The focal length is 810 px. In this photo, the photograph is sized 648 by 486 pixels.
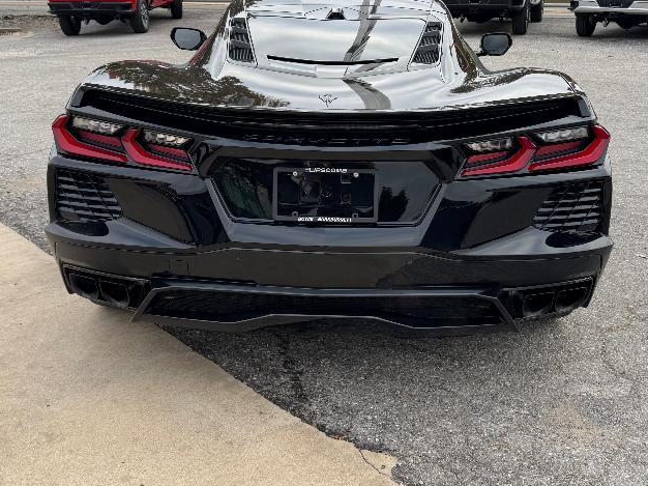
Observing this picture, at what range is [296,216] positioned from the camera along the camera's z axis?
281 centimetres

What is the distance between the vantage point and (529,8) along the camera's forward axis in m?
19.3

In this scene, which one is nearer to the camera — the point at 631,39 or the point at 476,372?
the point at 476,372

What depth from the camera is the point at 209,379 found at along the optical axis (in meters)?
3.30

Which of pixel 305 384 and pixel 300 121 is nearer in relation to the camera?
pixel 300 121

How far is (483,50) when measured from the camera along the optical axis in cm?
510

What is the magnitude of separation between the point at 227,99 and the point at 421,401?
4.48ft

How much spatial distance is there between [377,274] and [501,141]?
639 mm

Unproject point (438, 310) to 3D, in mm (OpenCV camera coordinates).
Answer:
(407, 238, 2891)

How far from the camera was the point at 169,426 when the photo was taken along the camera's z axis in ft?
9.77

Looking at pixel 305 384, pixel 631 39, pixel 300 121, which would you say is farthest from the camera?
pixel 631 39

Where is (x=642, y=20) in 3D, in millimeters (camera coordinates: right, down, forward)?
(6498, -4543, 16318)

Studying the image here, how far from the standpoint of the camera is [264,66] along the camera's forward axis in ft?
11.7

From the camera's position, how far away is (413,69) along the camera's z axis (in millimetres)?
3573

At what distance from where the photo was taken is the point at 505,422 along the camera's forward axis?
303cm

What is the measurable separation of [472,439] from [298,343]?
3.20 feet

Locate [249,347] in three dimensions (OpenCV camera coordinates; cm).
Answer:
(-32, 46, 356)

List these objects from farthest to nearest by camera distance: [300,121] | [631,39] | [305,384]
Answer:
[631,39], [305,384], [300,121]

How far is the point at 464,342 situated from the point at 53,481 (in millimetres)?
1825

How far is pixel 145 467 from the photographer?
8.99 feet

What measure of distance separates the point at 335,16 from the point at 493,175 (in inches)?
73.0

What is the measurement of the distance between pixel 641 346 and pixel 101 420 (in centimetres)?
232
